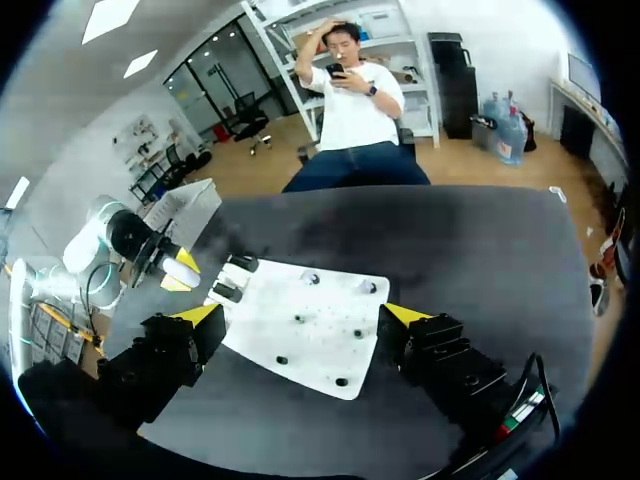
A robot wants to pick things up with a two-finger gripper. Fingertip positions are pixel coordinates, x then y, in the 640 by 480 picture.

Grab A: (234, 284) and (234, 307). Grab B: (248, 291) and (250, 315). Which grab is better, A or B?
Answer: A

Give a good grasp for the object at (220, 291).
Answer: [[225, 306], [235, 284]]

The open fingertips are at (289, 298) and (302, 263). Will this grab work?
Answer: No

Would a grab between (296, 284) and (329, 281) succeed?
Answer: Yes

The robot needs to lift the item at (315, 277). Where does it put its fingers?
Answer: [[303, 290], [324, 272]]

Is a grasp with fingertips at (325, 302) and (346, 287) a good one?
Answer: No

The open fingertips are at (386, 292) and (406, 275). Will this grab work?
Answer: No

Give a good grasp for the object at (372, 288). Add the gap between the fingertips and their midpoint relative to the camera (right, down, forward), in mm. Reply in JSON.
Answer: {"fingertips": [[359, 295], [380, 279]], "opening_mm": 34, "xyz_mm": [78, 68, 252]}

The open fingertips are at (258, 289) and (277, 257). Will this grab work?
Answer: No

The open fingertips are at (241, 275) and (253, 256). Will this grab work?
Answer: Yes

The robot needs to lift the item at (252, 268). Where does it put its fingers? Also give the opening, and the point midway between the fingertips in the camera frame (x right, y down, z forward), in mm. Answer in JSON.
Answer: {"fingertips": [[240, 278], [253, 253]], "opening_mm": 52, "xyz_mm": [-107, 57, 355]}

